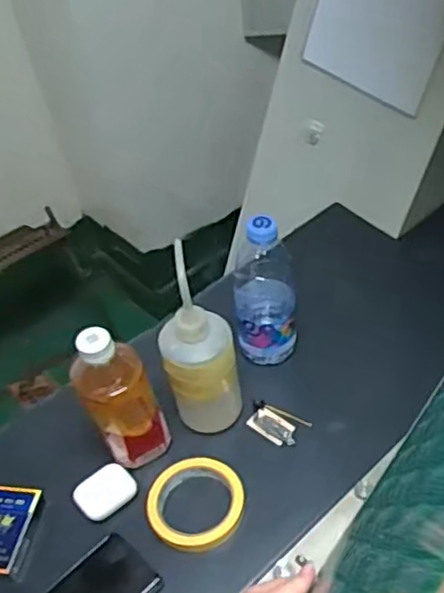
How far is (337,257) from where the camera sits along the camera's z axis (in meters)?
0.860

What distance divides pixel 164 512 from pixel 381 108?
0.609 meters

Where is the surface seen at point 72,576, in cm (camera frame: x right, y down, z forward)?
(-14.4, 27.7, 62.9)

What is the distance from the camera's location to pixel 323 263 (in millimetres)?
849

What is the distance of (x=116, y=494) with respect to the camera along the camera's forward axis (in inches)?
26.48

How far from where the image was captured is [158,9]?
167.5cm

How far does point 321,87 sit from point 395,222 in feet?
0.731

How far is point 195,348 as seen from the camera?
0.658 meters

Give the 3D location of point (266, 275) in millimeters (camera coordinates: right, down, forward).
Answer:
(51, -19, 697)

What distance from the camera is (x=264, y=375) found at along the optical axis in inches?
31.51

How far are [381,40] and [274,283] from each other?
0.395m

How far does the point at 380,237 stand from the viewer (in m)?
0.918

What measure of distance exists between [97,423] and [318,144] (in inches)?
21.67

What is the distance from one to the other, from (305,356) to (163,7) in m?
1.150

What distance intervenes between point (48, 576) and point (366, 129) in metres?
0.701

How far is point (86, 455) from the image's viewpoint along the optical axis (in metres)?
0.696

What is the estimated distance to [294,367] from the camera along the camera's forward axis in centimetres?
82.5

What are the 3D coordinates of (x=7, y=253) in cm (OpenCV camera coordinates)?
(-44.3, -7.6, 150.8)
